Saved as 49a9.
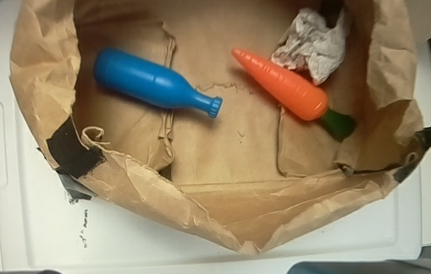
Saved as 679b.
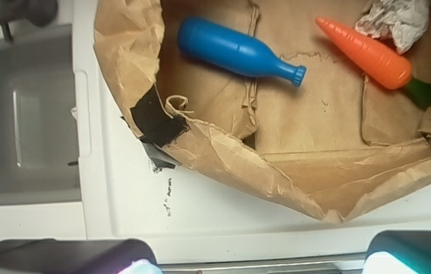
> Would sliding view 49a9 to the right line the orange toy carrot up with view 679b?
Yes.
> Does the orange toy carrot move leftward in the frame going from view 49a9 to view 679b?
No.
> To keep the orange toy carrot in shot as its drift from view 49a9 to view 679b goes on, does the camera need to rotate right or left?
Right.
